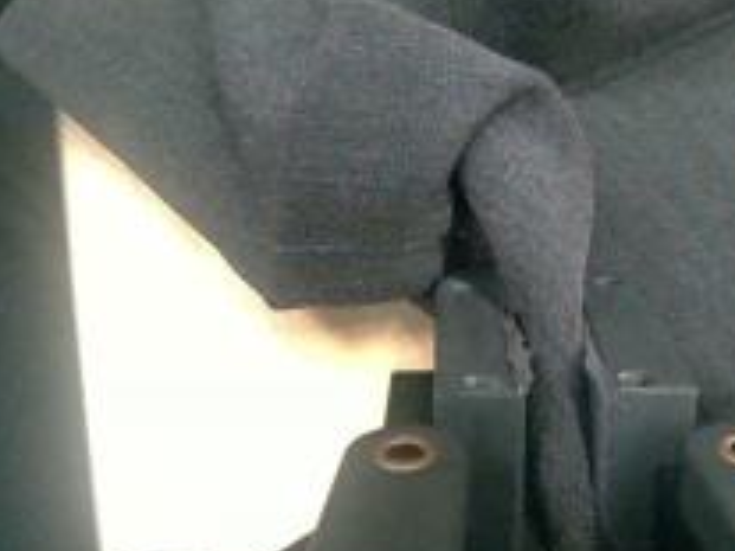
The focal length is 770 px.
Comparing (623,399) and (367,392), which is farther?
(367,392)

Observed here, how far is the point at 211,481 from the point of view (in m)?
0.13

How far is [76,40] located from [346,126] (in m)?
0.06

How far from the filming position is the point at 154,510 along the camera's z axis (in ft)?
0.42

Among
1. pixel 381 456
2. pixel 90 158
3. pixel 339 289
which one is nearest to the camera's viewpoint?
pixel 381 456

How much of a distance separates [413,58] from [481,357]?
4.0cm

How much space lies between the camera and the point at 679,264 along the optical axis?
0.408 feet

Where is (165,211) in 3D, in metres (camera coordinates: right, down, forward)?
(-0.036, -0.012, 0.147)

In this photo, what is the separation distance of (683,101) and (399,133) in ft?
0.26

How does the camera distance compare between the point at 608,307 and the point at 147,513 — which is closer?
the point at 608,307

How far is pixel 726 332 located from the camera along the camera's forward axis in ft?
0.38

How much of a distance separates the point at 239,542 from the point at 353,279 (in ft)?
0.16

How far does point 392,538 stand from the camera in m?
0.06

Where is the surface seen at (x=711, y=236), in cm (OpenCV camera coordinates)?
(5.9, -0.7, 12.7)

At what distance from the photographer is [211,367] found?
0.451 ft

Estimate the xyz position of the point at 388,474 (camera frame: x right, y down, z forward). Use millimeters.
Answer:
(2, 18, 68)

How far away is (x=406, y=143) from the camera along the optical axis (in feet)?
0.32

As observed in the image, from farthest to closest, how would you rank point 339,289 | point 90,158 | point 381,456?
point 90,158
point 339,289
point 381,456

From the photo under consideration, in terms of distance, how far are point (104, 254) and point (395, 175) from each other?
0.238 feet

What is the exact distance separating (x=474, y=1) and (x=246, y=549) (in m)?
0.10

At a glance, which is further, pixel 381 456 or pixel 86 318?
pixel 86 318

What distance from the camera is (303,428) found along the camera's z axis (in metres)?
0.13

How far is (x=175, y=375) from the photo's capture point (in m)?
0.14
